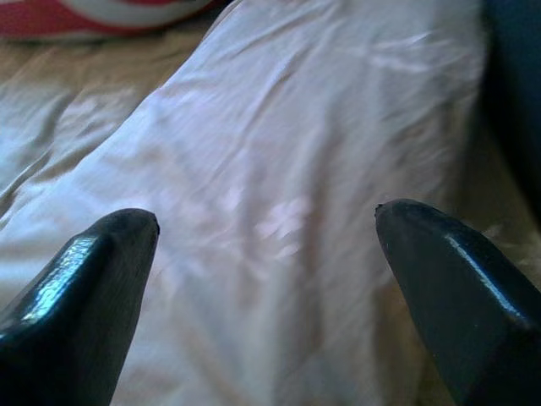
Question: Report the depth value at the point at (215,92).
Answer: Somewhere near 33 centimeters.

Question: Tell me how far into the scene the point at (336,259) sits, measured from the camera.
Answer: The camera is 20 centimeters from the point at (336,259).

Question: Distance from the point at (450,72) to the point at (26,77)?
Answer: Straight line: 66 centimeters.

